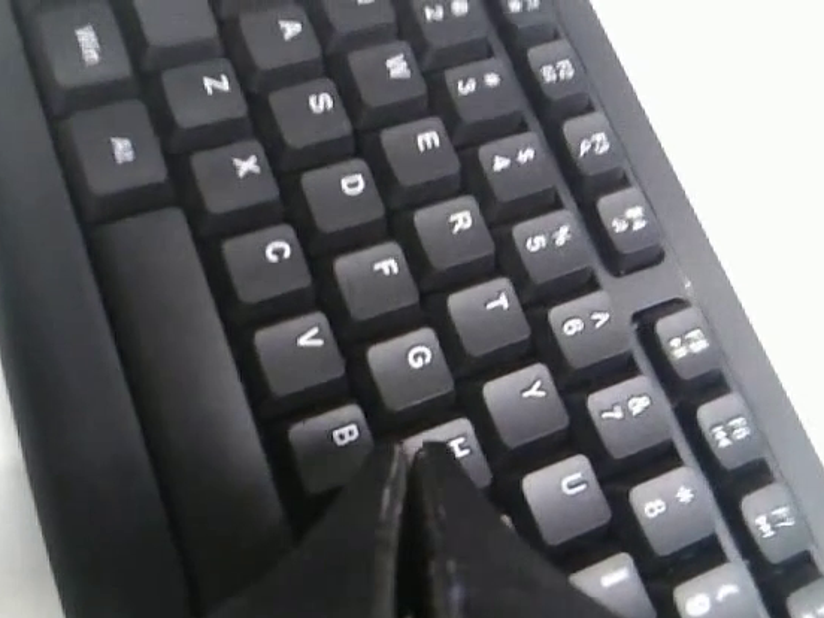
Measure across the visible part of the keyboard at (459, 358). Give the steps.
Real size ≈ 15.4 cm
Opposite edges: (3, 358), (766, 358)
Apparent size = 766 - 3 = 763 px
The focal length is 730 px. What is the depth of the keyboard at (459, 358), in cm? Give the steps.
Depth = focal length × real size / apparent size = 730 × 15.4 / 763 = 14.7 cm
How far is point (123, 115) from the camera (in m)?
0.146
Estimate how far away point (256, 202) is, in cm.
14.6
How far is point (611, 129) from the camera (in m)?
0.166
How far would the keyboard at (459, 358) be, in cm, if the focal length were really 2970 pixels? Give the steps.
Depth = focal length × real size / apparent size = 2970 × 15.4 / 763 = 59.9 cm
